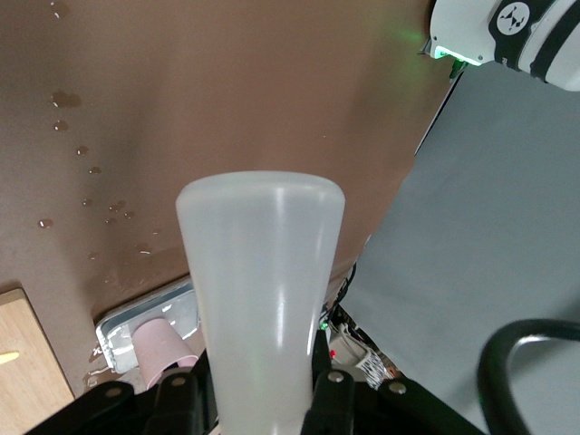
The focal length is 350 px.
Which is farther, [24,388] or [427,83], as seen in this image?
[427,83]

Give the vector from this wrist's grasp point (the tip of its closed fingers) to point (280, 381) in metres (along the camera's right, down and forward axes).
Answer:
(0.007, -0.001, -0.036)

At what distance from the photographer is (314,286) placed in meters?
0.134

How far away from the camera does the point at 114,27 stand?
0.280 meters

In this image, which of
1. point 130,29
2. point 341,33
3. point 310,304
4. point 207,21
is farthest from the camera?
point 341,33

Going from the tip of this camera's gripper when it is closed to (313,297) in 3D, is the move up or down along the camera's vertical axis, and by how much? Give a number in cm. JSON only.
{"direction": "up", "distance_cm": 3.0}

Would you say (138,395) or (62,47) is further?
(62,47)

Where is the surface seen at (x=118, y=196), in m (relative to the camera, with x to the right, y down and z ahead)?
(-0.193, -0.025, 0.387)

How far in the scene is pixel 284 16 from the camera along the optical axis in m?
0.374

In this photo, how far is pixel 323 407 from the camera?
0.312 feet

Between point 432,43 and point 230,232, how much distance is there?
0.577 m

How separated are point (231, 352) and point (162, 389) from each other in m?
0.027

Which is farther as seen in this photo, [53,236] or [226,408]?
[53,236]

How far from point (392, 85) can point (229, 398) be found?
58.8 centimetres

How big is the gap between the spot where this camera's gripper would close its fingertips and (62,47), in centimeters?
27.3

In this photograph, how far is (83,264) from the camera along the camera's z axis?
419mm

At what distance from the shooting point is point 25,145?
295mm

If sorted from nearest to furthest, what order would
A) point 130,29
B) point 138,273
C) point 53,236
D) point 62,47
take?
point 62,47 < point 130,29 < point 53,236 < point 138,273

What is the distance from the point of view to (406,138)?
0.776 meters

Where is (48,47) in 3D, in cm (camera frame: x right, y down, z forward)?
(-18.3, -12.9, 26.1)

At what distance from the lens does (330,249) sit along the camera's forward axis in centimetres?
14.0

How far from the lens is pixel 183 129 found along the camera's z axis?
1.265ft

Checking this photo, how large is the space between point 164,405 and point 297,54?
0.410 meters

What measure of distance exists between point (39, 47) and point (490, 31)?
52.7cm

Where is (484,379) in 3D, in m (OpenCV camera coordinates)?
(0.079, 0.066, 0.142)

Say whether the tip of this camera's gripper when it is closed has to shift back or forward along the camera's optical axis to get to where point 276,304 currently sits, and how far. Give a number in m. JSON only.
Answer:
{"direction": "back", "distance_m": 0.037}

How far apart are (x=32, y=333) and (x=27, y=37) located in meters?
0.335
